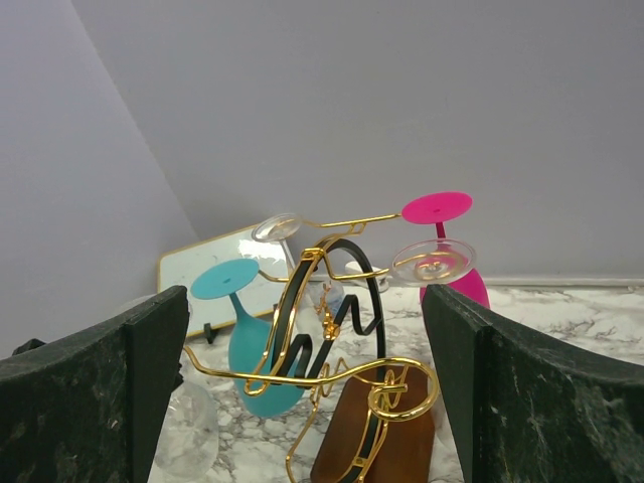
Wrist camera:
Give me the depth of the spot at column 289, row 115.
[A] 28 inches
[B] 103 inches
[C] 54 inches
[A] 28 inches
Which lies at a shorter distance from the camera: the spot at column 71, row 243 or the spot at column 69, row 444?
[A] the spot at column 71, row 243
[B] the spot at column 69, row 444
[B] the spot at column 69, row 444
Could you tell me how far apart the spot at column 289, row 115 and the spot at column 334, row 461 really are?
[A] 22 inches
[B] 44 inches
[A] 22 inches
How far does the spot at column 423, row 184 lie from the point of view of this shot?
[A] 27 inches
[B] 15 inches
[A] 27 inches
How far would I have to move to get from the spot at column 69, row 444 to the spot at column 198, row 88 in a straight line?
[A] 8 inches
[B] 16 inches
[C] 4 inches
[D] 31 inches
[D] 31 inches
